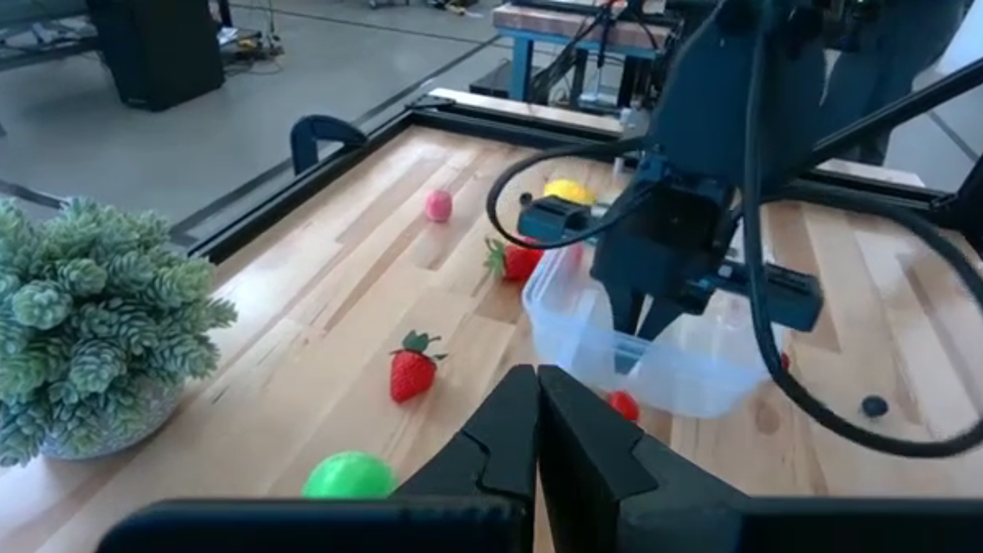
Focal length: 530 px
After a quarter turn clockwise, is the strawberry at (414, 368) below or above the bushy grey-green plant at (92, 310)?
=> Below
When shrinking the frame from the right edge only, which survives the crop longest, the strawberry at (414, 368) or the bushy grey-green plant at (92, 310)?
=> The bushy grey-green plant
